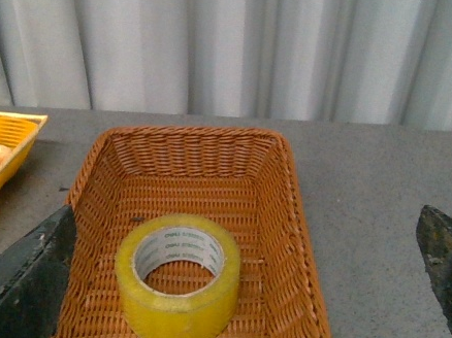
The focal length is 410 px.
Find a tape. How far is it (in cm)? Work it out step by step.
Position in the image: (172, 322)
Edge pixels: (118, 281), (238, 281)
Span in pixels = 238 - 118 = 120 px
Physical span ≈ 10.1 cm
Distance = focal length · physical span / span in pixels = 410 · 10.1 / 120 = 34.5 cm
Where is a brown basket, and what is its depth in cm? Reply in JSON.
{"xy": [229, 175], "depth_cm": 54.8}
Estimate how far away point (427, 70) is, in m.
0.685
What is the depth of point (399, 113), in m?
0.714
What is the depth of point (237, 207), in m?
0.493
